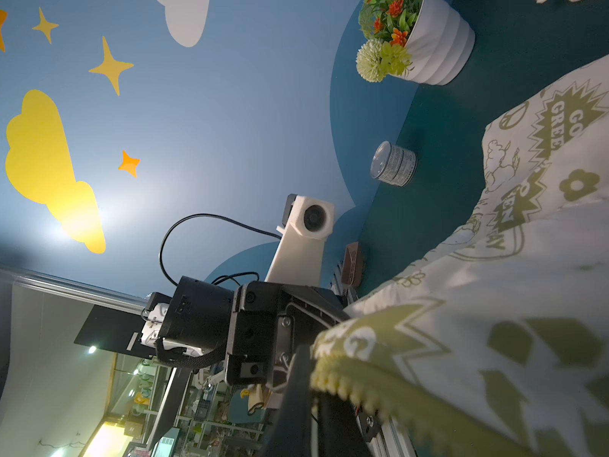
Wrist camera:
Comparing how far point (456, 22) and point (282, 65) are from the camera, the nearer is point (456, 22).
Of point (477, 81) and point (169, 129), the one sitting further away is point (169, 129).
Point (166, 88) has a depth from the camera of 61 centimetres.
